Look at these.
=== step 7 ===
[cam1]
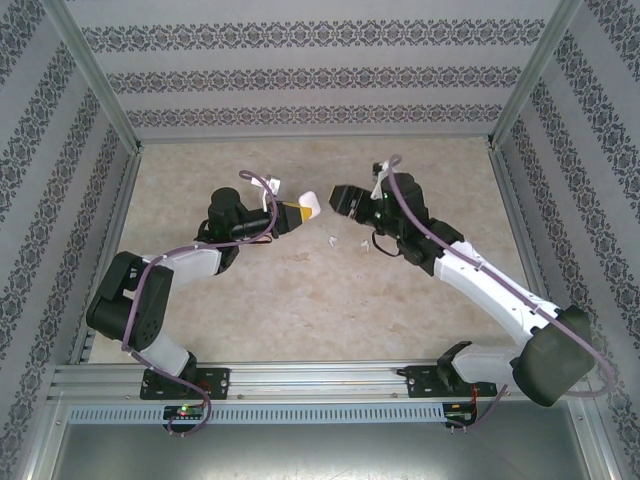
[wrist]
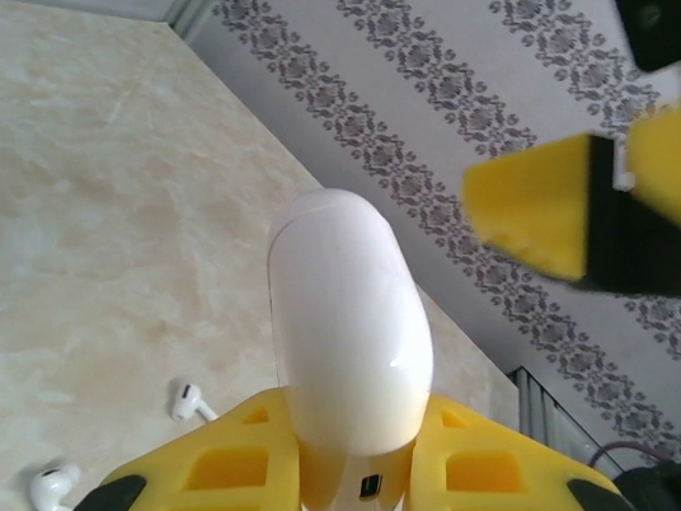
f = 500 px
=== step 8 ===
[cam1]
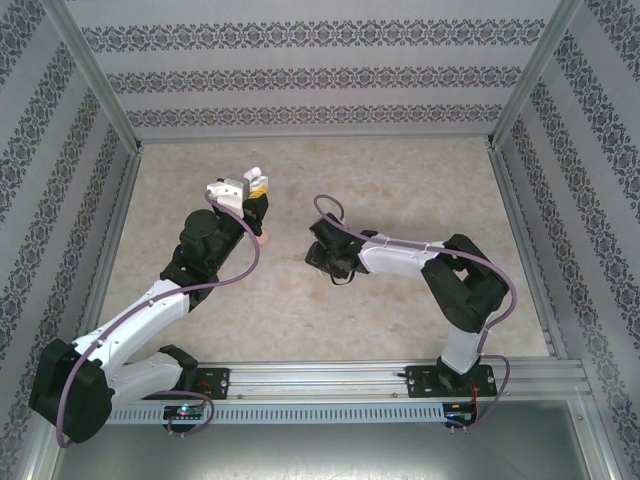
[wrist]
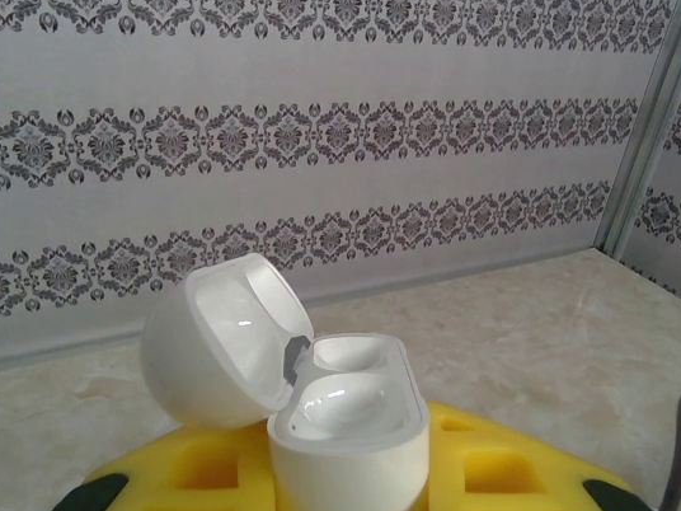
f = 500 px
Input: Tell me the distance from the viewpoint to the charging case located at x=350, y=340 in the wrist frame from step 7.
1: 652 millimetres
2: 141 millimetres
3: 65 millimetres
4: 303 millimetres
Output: 3
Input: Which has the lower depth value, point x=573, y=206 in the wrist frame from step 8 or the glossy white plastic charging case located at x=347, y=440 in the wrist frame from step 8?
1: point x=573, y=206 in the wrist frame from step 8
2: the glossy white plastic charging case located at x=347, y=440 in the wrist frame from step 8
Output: 2
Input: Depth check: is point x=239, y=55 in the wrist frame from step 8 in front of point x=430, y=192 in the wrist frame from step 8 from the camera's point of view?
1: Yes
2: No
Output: 1
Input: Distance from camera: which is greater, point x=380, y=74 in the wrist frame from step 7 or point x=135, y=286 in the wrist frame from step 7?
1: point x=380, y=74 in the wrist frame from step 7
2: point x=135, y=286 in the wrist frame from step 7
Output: 1
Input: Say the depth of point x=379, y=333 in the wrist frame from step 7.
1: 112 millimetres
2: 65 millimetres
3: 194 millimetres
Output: 2
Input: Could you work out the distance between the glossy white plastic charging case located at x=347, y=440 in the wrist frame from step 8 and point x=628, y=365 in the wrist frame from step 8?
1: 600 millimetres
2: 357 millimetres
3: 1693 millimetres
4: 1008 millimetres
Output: 1
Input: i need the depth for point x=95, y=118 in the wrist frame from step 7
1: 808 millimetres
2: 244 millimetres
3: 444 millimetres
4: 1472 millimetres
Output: 3
